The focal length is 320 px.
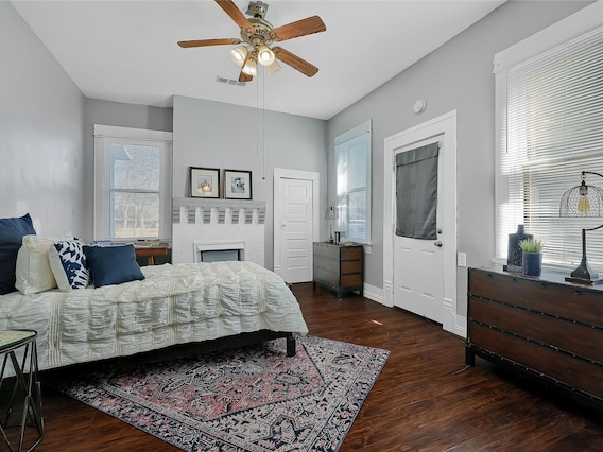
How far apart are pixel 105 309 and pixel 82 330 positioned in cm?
17

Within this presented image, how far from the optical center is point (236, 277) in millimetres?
2512

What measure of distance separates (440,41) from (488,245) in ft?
6.83

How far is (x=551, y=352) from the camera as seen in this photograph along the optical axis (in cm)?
184

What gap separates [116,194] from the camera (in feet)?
15.6

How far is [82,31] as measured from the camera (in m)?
3.06

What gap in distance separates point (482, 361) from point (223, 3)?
326 centimetres

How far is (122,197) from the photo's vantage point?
4.79 metres

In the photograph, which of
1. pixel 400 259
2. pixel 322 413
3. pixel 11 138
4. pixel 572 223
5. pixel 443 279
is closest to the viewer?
pixel 322 413

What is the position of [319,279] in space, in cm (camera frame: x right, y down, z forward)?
(29, 86, 506)

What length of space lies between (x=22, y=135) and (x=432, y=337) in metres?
4.08

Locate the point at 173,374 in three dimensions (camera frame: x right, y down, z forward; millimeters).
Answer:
(-918, 1068, 2308)

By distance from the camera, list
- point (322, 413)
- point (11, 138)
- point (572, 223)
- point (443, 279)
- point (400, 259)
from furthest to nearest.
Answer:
1. point (400, 259)
2. point (443, 279)
3. point (11, 138)
4. point (572, 223)
5. point (322, 413)

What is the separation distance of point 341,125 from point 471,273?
352 centimetres

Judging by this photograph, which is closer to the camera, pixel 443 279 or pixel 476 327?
pixel 476 327

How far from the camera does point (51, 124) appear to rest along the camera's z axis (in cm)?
342

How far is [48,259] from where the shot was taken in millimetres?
2209

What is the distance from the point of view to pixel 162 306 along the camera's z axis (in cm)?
221

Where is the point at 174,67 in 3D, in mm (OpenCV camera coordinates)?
(-1483, -1864, 3758)

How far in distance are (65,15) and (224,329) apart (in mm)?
3037

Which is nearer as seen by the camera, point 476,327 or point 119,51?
point 476,327

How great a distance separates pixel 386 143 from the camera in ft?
13.4

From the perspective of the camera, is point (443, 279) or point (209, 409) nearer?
point (209, 409)
